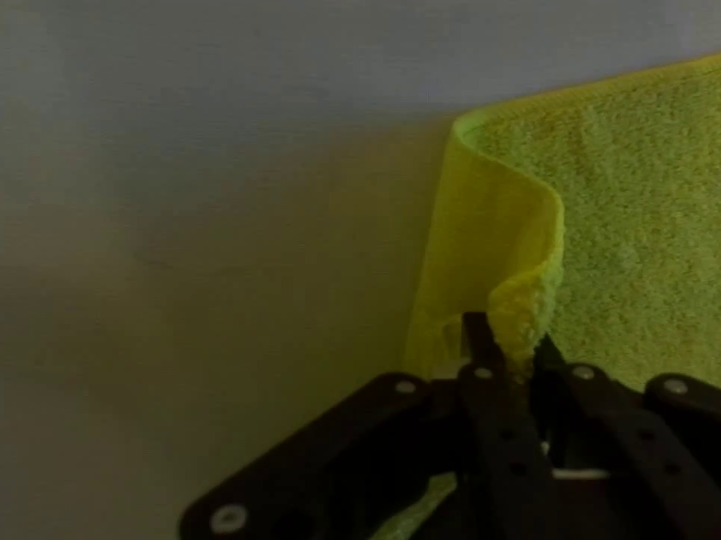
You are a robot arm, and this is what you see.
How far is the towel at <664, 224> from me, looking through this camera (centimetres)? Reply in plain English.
About 22.1 cm from the camera.
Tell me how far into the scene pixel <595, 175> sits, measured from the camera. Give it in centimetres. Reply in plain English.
About 20.4 cm.
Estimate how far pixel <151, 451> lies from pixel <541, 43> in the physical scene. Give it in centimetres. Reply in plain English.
~19.0 cm
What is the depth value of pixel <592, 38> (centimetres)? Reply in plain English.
18.7 cm from the camera.
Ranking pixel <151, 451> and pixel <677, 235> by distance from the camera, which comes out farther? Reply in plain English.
Pixel <677, 235> is the farther one.
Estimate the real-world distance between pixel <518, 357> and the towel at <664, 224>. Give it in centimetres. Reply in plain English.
I'd say 12.3 cm.
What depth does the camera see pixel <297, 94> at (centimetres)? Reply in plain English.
16.7 cm, roughly.
